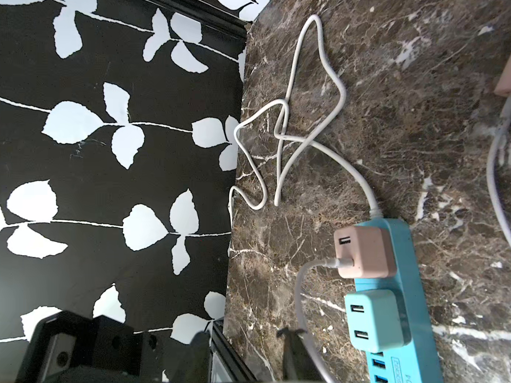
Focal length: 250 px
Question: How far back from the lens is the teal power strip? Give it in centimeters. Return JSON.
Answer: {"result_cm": 21}

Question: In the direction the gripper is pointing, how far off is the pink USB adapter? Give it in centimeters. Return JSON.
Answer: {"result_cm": 10}

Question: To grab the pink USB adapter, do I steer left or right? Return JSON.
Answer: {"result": "right"}

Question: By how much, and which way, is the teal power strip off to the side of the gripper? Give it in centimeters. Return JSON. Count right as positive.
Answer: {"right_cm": 13}

